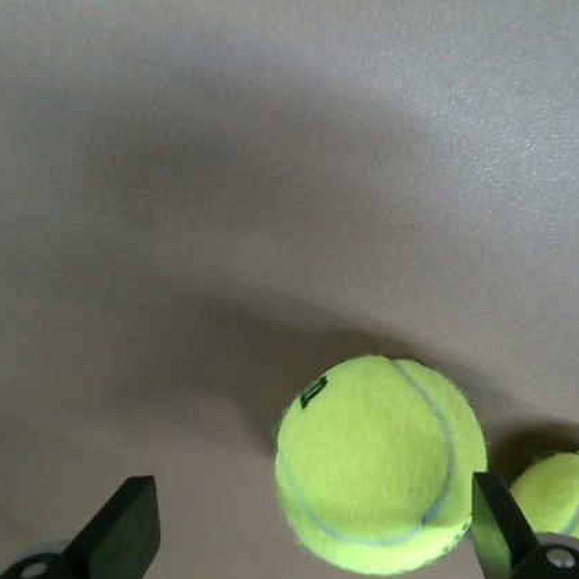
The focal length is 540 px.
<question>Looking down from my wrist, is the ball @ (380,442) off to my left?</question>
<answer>no</answer>
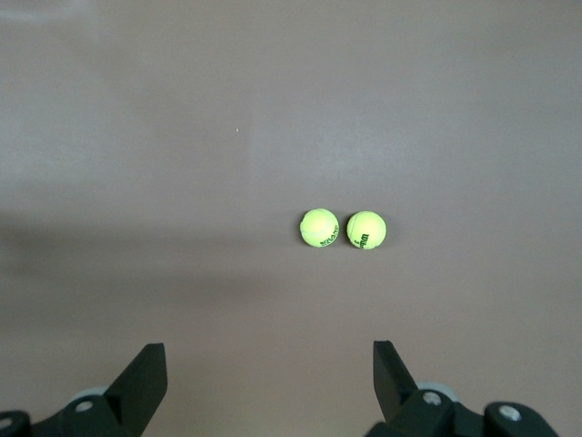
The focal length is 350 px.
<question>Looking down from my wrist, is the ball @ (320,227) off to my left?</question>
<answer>no</answer>
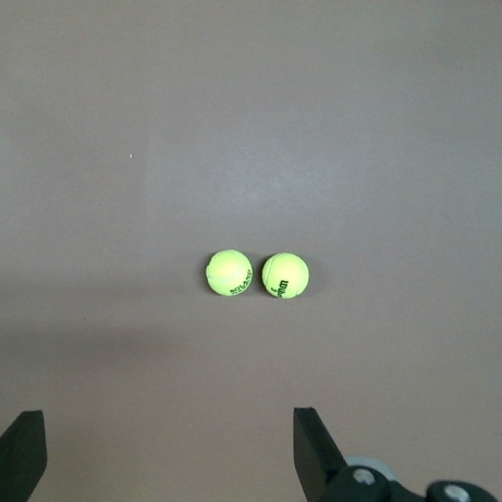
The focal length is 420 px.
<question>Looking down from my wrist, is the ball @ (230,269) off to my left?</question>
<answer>no</answer>
